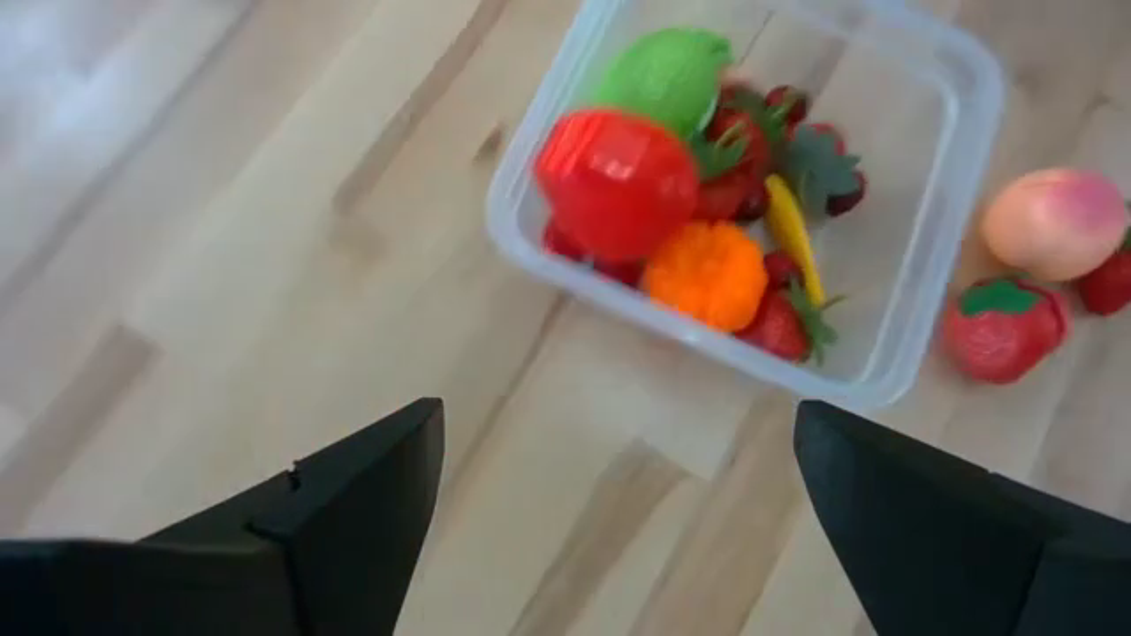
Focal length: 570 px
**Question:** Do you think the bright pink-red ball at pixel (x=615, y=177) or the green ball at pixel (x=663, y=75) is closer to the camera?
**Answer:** Of the bright pink-red ball at pixel (x=615, y=177) and the green ball at pixel (x=663, y=75), the shallower in depth is the bright pink-red ball.

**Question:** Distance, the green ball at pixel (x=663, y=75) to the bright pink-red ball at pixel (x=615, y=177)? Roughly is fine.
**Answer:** The distance from the green ball at pixel (x=663, y=75) to the bright pink-red ball at pixel (x=615, y=177) is 7 centimetres.

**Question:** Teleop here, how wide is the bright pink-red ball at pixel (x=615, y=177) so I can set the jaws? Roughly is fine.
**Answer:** The true width of the bright pink-red ball at pixel (x=615, y=177) is 6 centimetres.

